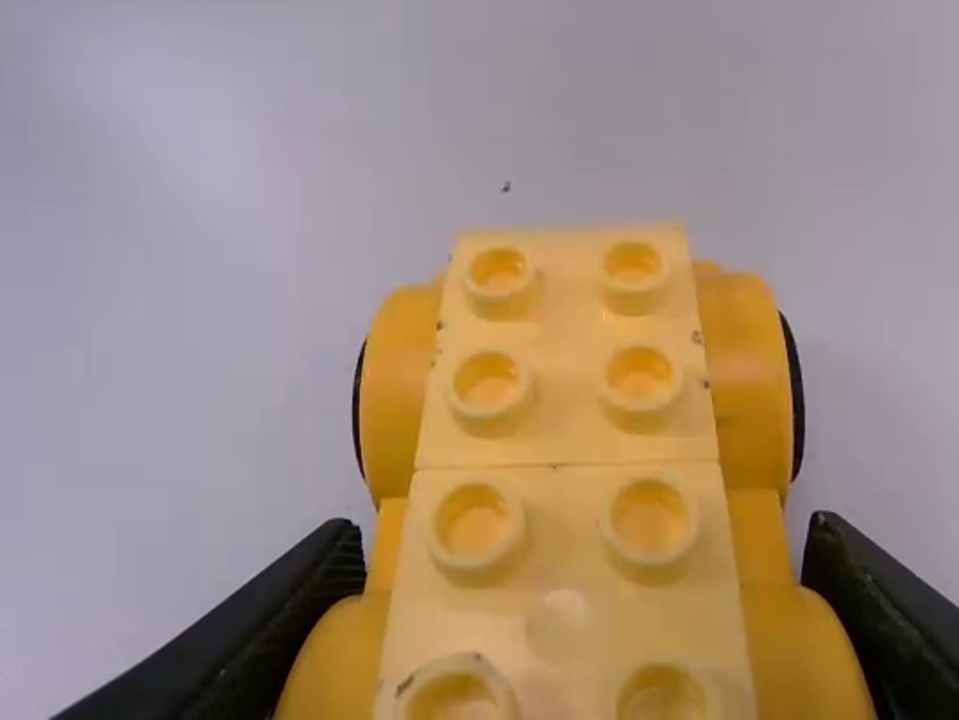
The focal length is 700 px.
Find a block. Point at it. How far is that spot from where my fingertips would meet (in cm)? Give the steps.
Where the fingertips would meet: at (580, 556), depth: about 9.5 cm
Block: at (566, 593), depth: about 6.3 cm
Ahead = object depth - fingertip depth = 6.3 - 9.5 = -3.2 cm
Right of the fingertips: about -0.1 cm
Down from the fingertips: about -0.8 cm
Straight-line distance = sqrt(ahead^2 + right^2 + down^2) = sqrt((-3.2)^2 + (-0.1)^2 + (-0.8)^2) = 3.3 cm
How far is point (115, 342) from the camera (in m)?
0.139
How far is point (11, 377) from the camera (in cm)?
13.5
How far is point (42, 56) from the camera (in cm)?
21.4
